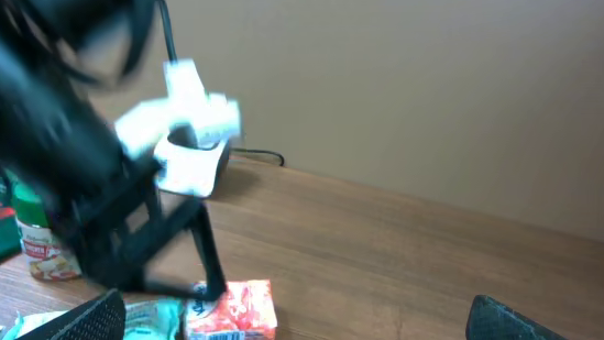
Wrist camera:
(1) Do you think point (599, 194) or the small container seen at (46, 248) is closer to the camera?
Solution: small container seen at (46, 248)
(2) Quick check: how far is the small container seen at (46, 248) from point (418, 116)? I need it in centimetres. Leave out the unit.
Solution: 51.3
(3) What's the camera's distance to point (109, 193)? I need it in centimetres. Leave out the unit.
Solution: 17.4
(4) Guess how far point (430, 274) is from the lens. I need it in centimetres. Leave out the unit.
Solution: 42.8
